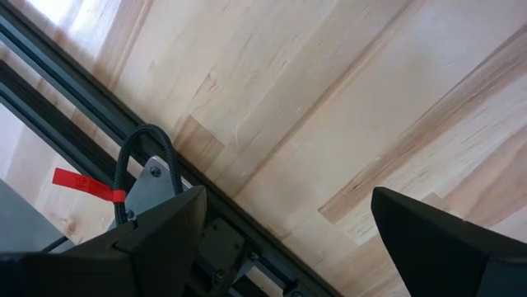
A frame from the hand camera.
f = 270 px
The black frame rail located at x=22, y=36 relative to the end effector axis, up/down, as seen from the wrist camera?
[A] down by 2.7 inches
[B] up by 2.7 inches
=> B
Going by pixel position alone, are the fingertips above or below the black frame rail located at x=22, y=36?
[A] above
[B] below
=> B
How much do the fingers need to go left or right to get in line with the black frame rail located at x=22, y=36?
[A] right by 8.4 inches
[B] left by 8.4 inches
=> B
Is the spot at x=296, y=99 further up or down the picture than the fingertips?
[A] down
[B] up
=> B
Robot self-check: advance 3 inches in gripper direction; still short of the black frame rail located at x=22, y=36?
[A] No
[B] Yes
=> B
